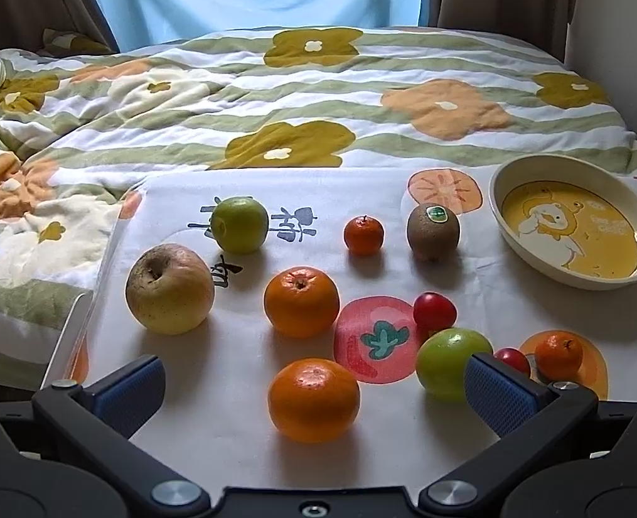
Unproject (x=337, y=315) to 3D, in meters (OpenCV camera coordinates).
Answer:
(0.015, 0.045, 0.370)

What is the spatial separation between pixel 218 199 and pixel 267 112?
57.8cm

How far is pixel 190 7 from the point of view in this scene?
150.8 centimetres

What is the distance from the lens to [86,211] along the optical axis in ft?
2.601

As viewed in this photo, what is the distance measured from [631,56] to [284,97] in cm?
101.5

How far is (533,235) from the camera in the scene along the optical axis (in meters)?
0.436

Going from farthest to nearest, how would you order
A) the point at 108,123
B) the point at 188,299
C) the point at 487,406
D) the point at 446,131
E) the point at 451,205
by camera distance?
the point at 108,123, the point at 446,131, the point at 451,205, the point at 188,299, the point at 487,406

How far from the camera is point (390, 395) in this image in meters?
0.333

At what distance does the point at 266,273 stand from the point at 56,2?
1646mm

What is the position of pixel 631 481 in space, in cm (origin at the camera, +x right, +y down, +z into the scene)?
(5.0, 3.6, 5.6)

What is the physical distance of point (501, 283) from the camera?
0.402 metres

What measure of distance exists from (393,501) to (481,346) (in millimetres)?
267

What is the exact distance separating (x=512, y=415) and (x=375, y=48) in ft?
4.165

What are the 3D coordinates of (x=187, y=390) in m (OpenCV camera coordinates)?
(-0.100, 0.101, 0.338)

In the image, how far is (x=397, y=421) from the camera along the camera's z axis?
1.043 feet

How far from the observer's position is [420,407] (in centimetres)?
32.4

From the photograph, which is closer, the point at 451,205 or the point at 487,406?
the point at 487,406

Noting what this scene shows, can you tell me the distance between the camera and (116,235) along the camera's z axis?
44.9 centimetres

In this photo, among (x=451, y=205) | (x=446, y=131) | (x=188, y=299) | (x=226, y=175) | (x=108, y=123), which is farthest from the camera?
(x=108, y=123)

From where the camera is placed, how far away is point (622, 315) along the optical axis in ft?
1.205

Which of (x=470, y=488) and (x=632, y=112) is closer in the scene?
(x=470, y=488)

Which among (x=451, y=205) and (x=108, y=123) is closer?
(x=451, y=205)

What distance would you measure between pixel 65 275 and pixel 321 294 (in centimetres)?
51.4
